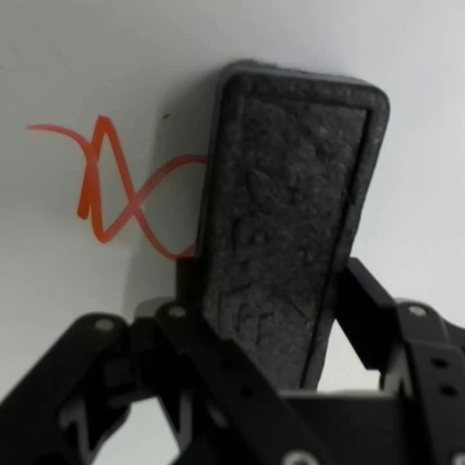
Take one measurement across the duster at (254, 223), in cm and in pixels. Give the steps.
Physical size ≈ 5.2 cm
Endpoints: (199, 215), (353, 240)
Apparent size = sqrt((353 - 199)^2 + (240 - 215)^2) = 156 px
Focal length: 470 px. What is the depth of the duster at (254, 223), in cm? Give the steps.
Distance from the camera = focal length * physical size / apparent size = 470 * 5.2 / 156 = 15.7 cm
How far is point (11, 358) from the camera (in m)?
0.238
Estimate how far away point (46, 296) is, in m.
0.223
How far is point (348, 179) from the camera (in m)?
0.151
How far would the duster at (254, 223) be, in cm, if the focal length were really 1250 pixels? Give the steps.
Distance from the camera = focal length * physical size / apparent size = 1250 * 5.2 / 156 = 41.7 cm
